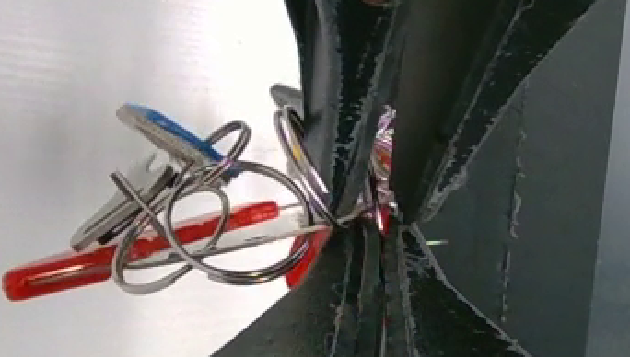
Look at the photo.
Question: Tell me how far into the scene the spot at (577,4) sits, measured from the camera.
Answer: approximately 10.0 cm

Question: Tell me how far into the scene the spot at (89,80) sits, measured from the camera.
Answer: approximately 34.7 cm

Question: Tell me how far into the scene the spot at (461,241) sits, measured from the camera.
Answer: approximately 43.1 cm

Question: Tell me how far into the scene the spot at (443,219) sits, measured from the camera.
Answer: approximately 42.5 cm

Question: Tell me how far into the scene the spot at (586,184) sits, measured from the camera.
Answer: approximately 45.9 cm

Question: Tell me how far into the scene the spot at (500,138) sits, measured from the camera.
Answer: approximately 43.1 cm

